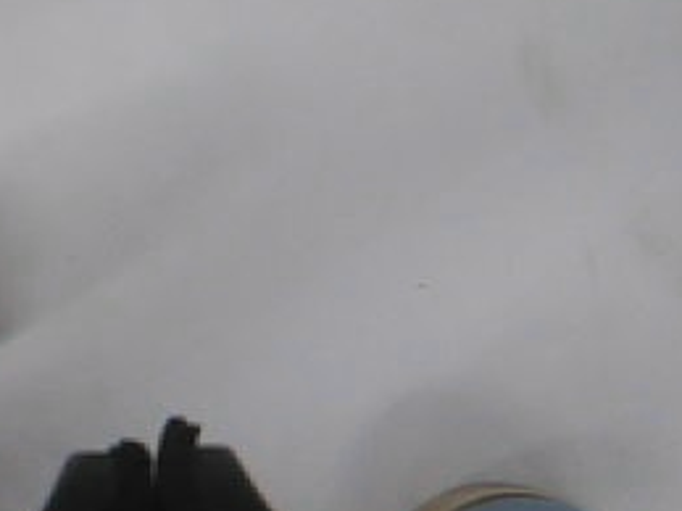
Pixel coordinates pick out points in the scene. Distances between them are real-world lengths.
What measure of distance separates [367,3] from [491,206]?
0.187 ft

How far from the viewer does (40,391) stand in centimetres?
27.6

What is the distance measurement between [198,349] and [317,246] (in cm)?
3.7

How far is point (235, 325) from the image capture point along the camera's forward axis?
29.2 centimetres

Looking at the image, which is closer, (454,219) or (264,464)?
(264,464)

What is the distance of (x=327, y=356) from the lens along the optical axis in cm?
29.8

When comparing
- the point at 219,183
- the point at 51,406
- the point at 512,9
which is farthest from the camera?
the point at 512,9

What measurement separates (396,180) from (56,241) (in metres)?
0.082

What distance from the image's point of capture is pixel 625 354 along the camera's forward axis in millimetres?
321

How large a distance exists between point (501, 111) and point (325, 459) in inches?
3.74

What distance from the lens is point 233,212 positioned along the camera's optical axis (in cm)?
29.6

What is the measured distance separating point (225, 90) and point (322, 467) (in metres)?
0.089

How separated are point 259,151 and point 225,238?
0.022 m

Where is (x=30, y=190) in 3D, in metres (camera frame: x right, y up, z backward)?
(-0.069, 0.014, -0.282)

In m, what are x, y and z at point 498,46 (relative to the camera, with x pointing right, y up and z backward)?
(0.038, 0.051, -0.324)

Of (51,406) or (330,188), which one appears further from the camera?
(330,188)

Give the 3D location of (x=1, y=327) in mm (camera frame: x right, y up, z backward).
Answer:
(-74, -16, -275)

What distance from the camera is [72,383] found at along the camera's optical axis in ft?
0.912

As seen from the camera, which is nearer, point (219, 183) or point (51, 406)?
point (51, 406)

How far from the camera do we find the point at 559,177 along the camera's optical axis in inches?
12.74

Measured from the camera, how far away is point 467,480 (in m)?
0.304

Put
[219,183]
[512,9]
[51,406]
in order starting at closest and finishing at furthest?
[51,406] → [219,183] → [512,9]

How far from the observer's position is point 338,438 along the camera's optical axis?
0.970 feet
